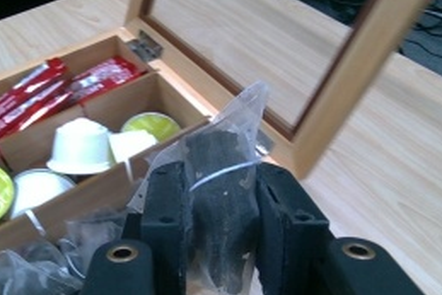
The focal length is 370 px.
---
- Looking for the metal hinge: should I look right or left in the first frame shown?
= left
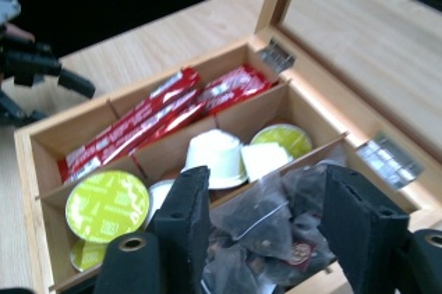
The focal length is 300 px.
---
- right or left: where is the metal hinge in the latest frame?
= right
